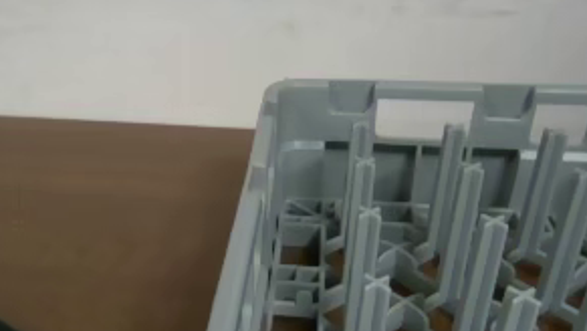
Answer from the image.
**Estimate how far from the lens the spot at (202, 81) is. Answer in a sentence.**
Its depth is about 0.618 m.

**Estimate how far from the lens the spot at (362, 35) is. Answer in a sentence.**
Its depth is about 0.592 m.

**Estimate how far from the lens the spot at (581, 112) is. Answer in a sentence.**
Its depth is about 0.480 m.

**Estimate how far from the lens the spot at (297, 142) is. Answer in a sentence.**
Its depth is about 0.458 m.

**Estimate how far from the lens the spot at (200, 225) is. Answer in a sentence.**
Its depth is about 0.476 m.

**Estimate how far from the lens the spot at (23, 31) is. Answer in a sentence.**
Its depth is about 0.609 m.

